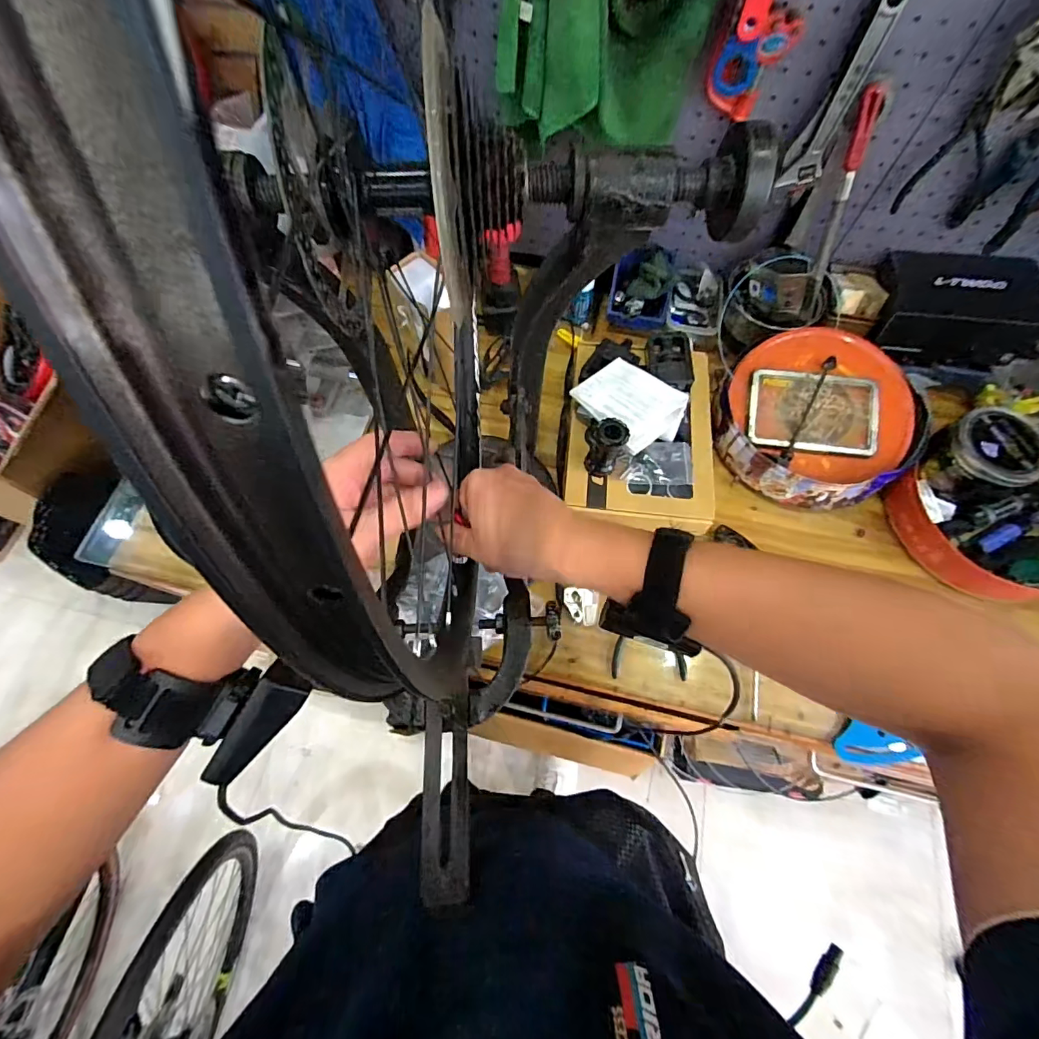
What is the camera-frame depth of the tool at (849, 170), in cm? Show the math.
Opposite edges: (881, 80), (809, 303)
Actual span parallel to the image plane ≈ 33.5 cm
Span in pixels = sqrt((881 - 809)^2 + (303 - 80)^2) = 234 px
Focal length ≈ 470 px
Depth = focal length * actual span / span in pixels = 470 * 33.5 / 234 = 67.3 cm
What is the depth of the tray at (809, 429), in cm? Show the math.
Opposite edges: (716, 418), (927, 418)
Actual span parallel to the image plane ≈ 32.7 cm
Span in pixels = 927 - 716 = 211 px
Depth = focal length * actual span / span in pixels = 470 * 32.7 / 211 = 72.8 cm
